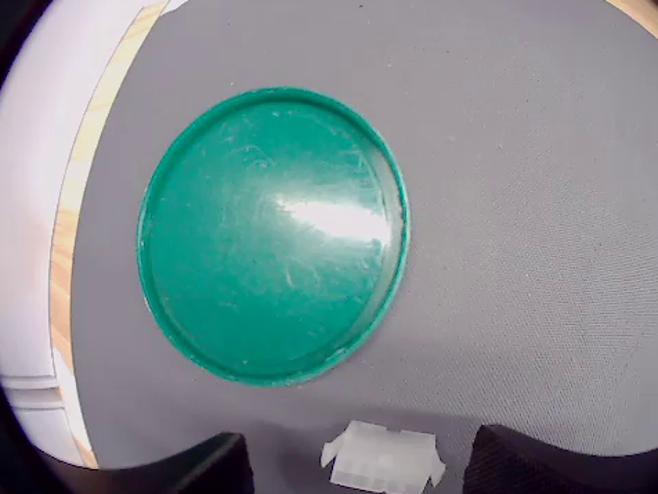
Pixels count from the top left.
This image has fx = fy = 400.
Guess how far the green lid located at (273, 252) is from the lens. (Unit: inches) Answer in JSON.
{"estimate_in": 4.2}
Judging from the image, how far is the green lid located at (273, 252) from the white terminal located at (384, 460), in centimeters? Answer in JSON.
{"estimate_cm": 6.3}
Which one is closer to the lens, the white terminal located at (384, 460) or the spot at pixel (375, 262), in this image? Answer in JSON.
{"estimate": "white terminal located at (384, 460)"}
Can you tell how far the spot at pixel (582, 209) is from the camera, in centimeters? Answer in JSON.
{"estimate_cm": 8.9}
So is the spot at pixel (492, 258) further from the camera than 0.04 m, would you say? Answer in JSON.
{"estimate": true}
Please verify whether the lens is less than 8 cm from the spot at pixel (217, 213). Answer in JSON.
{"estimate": false}
